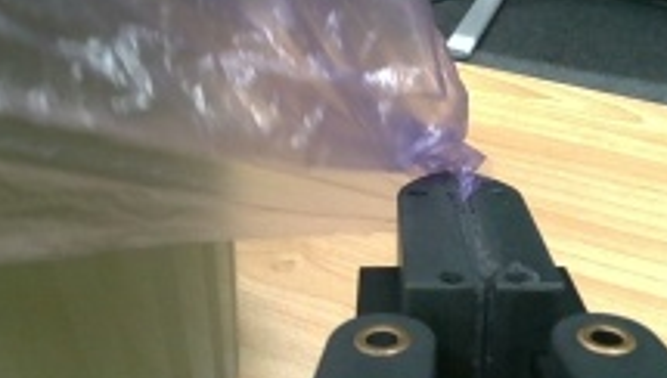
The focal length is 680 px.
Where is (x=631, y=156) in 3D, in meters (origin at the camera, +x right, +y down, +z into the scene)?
(0.145, -0.016, 0.315)

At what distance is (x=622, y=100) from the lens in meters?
0.35

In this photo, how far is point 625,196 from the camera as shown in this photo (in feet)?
0.97

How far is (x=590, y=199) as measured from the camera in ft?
0.96

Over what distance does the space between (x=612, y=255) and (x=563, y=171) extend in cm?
5.4

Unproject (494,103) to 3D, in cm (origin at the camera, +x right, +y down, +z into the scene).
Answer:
(8.6, -4.5, 35.1)

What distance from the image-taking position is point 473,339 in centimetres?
7.7

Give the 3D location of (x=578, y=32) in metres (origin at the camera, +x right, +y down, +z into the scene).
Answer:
(0.655, -0.417, 1.736)

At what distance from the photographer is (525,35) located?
172.7cm

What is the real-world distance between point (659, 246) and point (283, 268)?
15.5cm

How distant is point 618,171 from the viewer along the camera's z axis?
30.7 centimetres

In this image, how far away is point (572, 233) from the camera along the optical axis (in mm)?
277

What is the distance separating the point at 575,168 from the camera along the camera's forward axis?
0.31 metres

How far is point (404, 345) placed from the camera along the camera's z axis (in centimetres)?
6.8
